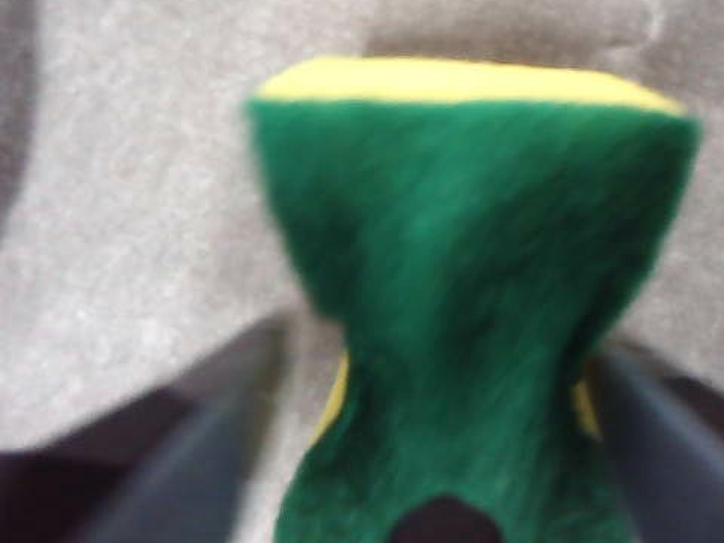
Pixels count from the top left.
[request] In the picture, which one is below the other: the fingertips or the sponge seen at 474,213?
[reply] the fingertips
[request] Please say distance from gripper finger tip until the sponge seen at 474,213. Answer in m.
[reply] 0.035 m
